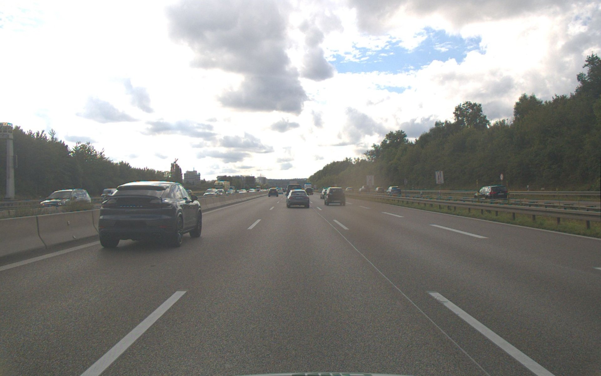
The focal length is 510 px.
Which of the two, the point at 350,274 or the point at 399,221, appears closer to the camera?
the point at 350,274

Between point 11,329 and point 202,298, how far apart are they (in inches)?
90.7

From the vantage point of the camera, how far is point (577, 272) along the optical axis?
9.03 meters

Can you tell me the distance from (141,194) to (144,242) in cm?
106

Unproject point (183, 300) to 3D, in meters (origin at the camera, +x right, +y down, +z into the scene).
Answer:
(-1.66, 1.50, 6.91)

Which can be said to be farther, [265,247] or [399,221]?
[399,221]

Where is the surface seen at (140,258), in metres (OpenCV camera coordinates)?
(-3.50, 1.50, 10.73)

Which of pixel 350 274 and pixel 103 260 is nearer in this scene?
pixel 350 274

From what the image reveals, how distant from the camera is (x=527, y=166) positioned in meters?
58.1

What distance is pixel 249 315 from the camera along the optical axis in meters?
6.13

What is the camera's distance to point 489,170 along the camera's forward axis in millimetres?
66331

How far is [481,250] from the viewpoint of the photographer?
1207 centimetres

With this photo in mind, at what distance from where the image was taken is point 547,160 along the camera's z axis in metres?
53.4

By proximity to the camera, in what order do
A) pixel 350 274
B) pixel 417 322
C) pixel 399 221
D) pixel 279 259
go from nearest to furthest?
1. pixel 417 322
2. pixel 350 274
3. pixel 279 259
4. pixel 399 221

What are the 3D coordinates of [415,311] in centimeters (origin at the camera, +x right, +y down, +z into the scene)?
(135, 147, 617)

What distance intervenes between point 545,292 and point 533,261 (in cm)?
319

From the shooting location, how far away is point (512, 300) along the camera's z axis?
6776mm

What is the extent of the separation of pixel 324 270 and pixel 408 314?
343 cm

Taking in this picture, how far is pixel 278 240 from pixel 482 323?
29.9 feet

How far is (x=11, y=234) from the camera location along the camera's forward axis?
1145 cm

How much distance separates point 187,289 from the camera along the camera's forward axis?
7.65 meters

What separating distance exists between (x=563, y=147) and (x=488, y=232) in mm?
41776

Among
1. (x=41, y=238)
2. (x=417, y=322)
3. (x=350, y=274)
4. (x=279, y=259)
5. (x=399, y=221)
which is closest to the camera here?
(x=417, y=322)
